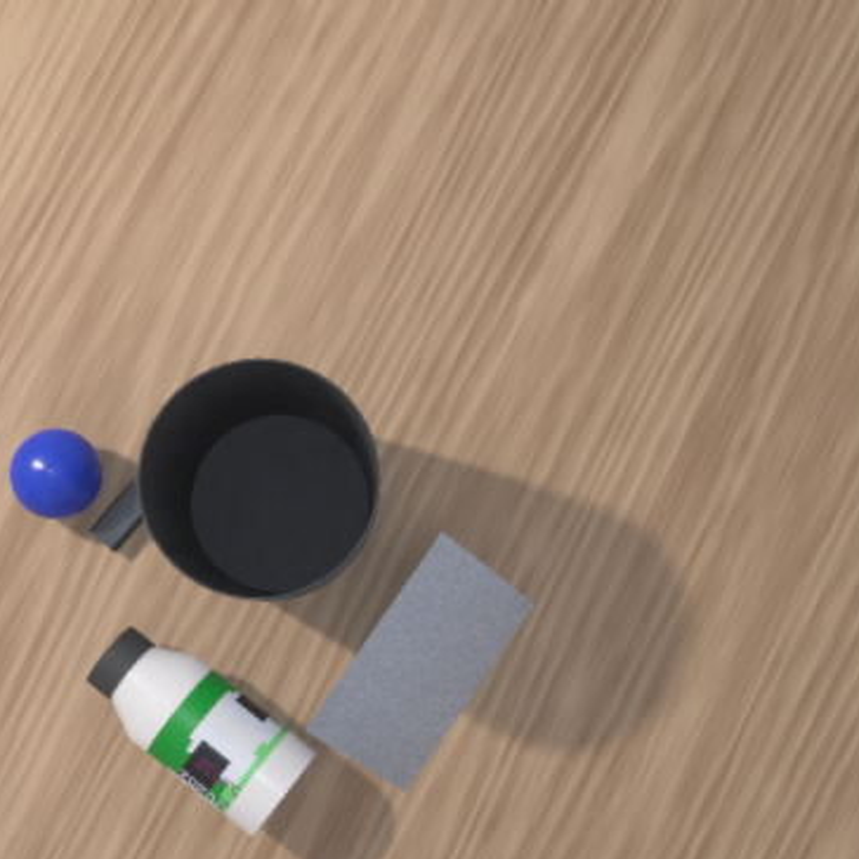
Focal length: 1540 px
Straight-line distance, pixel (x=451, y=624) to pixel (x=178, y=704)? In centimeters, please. 12
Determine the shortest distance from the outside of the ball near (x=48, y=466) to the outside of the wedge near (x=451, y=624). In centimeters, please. 13
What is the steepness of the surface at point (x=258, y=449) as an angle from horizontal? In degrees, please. 0
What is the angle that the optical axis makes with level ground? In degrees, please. 82
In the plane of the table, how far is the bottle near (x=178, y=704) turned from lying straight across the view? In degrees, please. 38
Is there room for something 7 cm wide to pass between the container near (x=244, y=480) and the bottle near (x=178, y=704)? no
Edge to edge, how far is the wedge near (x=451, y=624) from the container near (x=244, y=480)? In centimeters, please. 2
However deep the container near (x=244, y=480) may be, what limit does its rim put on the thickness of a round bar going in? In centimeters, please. 9
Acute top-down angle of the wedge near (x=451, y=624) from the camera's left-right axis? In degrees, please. 55
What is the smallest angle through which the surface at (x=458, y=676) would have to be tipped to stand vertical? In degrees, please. 51
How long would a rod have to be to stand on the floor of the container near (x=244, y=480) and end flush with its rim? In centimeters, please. 11
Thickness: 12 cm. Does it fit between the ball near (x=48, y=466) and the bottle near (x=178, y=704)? no
